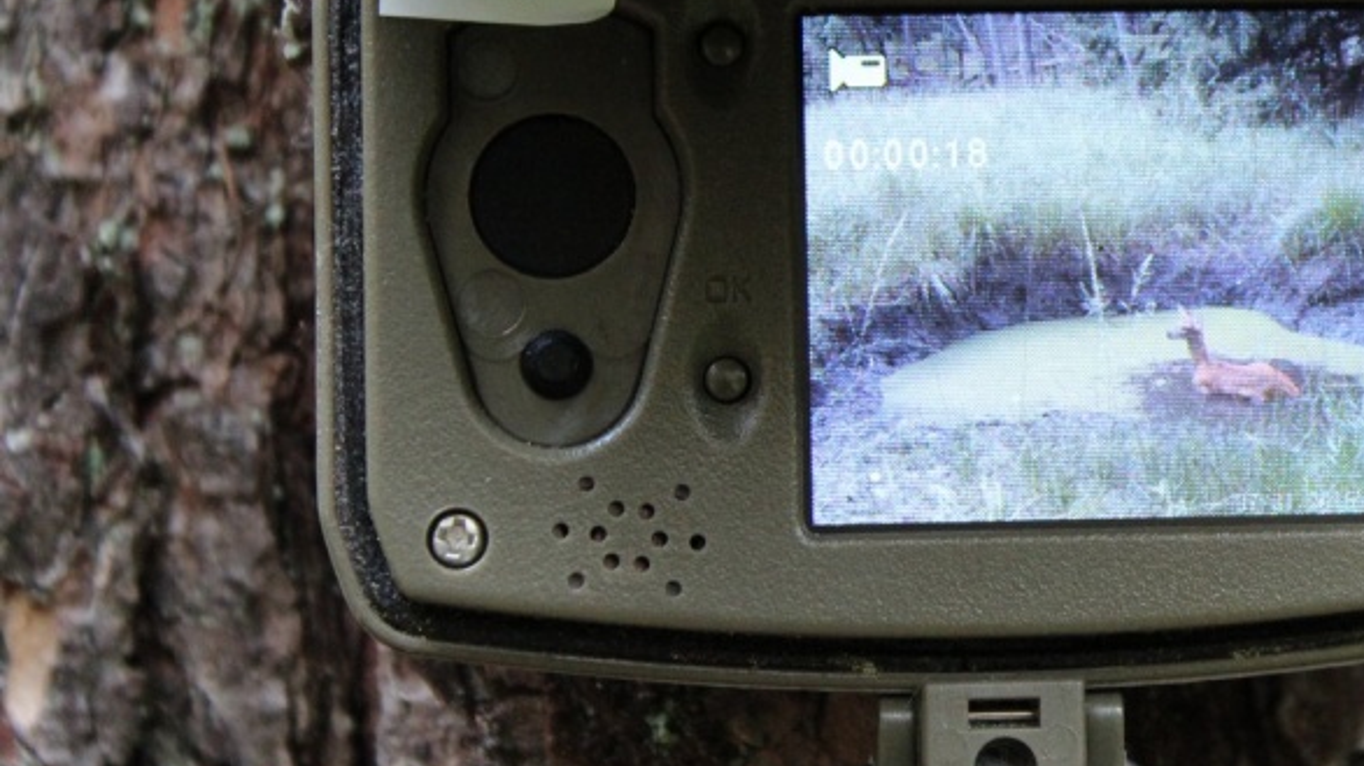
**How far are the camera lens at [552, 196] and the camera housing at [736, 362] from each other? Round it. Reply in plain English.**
roughly 2 centimeters

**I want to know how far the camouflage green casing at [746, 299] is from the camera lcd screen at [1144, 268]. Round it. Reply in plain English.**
3 centimeters

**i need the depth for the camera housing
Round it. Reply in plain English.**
About 26 centimeters.

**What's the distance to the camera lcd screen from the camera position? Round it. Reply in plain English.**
Around 26 centimeters.

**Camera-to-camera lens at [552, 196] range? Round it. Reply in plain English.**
About 26 centimeters from the camera.

